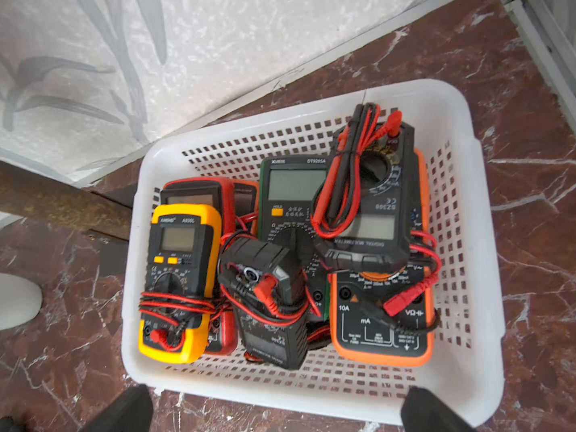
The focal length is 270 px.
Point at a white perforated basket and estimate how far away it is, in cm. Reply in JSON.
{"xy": [339, 387], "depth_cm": 23.5}
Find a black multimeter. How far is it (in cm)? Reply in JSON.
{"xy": [371, 247], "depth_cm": 18.8}
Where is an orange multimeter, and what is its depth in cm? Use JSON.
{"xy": [376, 338], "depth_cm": 20.9}
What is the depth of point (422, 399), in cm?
8.5
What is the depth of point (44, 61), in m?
0.357
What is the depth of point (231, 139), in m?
0.314
